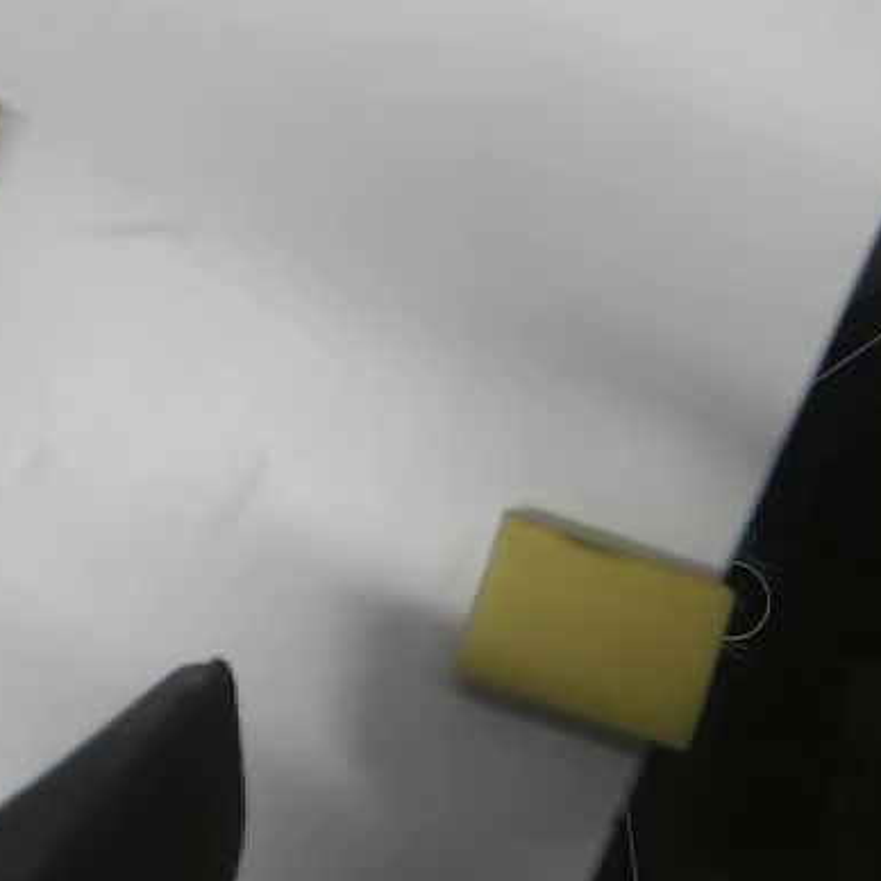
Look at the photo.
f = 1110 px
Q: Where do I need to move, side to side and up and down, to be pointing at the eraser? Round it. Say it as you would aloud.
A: right one centimetre; up zero centimetres
